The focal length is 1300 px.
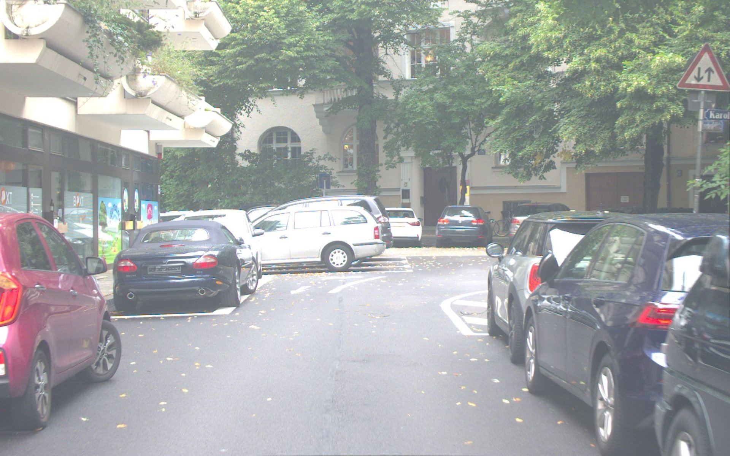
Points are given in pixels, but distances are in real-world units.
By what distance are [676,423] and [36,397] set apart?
444cm

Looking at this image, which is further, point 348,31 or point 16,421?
point 348,31

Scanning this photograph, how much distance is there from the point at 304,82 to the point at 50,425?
41.1 meters

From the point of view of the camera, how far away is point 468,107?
45.1 metres

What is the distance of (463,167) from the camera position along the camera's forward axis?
184 ft

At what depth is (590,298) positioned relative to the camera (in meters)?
8.70

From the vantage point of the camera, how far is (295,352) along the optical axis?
1315 cm

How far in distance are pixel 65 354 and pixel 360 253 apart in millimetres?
19695

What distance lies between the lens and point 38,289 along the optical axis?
27.6 feet

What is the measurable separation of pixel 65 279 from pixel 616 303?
4059 millimetres

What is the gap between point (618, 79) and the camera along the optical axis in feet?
128

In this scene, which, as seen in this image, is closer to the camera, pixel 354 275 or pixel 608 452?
pixel 608 452

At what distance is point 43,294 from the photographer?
876cm

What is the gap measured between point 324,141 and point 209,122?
25.4m

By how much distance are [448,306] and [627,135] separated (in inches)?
913

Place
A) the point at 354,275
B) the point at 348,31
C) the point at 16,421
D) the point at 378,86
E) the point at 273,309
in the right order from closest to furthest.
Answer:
the point at 16,421
the point at 273,309
the point at 354,275
the point at 378,86
the point at 348,31

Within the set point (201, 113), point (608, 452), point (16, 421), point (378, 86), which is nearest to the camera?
point (608, 452)

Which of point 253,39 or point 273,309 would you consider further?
point 253,39

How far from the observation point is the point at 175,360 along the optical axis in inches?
495

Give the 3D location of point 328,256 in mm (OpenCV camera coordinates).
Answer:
(-751, 716, 28633)

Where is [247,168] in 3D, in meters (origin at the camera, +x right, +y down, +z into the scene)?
(-4.57, -2.17, 51.80)

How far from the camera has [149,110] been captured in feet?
82.4

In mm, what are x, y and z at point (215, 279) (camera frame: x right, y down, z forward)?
(-2028, 765, 17981)
